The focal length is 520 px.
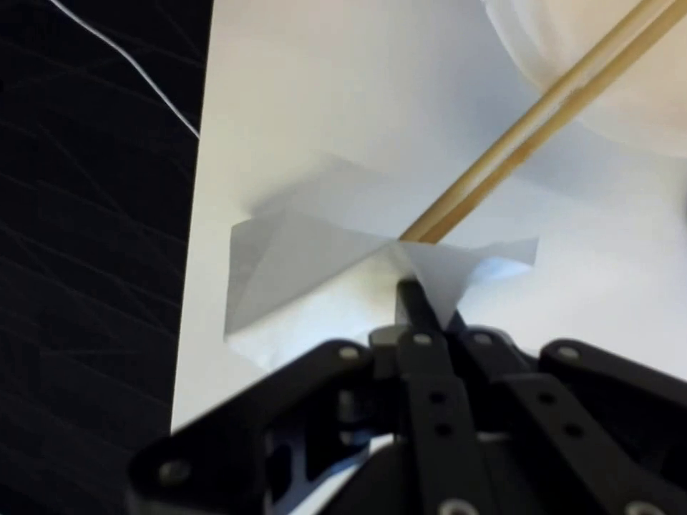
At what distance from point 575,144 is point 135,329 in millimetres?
1317

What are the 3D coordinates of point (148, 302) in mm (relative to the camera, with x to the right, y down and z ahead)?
(-492, 113, 1305)

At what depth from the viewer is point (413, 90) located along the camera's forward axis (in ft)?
0.784

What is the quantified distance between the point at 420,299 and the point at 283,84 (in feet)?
0.479

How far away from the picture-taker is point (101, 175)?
1.168 m

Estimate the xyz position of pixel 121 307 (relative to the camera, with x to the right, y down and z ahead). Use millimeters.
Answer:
(-574, 129, 1336)

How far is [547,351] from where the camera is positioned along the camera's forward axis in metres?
0.124

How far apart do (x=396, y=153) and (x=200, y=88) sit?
878 mm

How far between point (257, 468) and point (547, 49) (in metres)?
0.167

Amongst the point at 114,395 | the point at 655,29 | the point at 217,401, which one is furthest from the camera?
the point at 114,395

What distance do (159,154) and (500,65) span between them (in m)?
1.006

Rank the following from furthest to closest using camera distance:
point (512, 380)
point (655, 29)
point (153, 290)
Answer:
point (153, 290) > point (655, 29) > point (512, 380)

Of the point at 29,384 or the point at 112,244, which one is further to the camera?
the point at 29,384

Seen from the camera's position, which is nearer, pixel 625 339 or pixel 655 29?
pixel 655 29

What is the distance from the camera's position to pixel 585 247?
0.827 ft

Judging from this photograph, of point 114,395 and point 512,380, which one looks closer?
point 512,380

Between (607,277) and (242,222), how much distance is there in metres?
0.187

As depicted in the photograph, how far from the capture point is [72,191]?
1.209 metres

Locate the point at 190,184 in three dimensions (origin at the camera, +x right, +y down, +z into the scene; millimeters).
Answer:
(-330, -158, 1121)

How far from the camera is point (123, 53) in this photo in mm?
1028

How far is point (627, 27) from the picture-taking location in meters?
0.160

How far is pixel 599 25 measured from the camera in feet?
0.589

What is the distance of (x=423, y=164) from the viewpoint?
0.253m
